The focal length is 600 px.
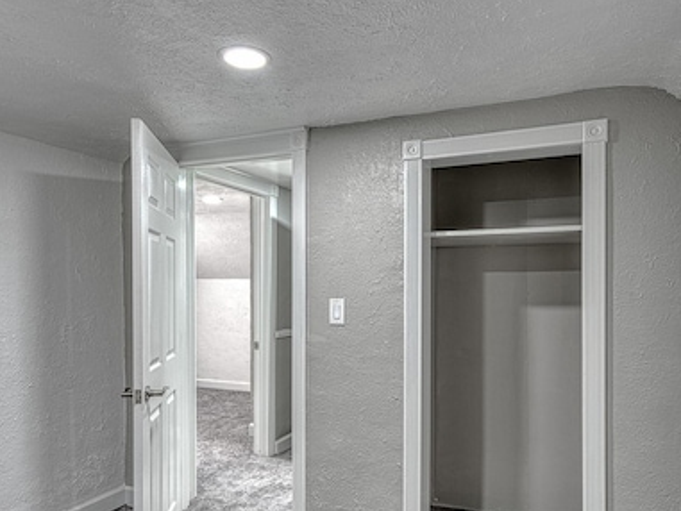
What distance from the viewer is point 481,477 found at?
3272 millimetres

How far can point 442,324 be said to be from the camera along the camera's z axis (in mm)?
3382

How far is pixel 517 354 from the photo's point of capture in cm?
320

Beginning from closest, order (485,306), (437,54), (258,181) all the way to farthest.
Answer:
(437,54) < (485,306) < (258,181)

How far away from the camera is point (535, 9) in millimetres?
1669

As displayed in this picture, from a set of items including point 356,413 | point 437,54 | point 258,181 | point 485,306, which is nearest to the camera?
point 437,54

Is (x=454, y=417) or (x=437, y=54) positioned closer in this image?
(x=437, y=54)

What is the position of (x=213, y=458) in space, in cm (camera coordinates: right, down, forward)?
(-93, 149, 431)

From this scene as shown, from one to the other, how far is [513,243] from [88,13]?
2.31 metres

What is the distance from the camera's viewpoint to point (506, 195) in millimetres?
3230

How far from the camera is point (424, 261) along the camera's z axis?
2704 mm

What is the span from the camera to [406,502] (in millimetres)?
2633

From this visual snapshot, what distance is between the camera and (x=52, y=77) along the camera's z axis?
2.20 metres

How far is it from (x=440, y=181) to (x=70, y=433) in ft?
7.94

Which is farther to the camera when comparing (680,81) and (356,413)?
(356,413)

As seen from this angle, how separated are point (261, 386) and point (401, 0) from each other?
10.9 feet

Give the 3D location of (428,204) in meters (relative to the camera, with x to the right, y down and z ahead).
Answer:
(0.40, -0.23, 2.74)

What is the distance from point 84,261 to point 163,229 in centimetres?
68

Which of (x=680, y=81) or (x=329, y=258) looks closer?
(x=680, y=81)

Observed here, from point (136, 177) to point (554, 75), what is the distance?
1.63m

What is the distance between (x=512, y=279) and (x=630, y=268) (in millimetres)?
954

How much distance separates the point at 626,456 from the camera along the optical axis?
89.7 inches

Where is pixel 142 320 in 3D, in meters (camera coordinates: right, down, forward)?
(-0.81, 0.27, 2.42)
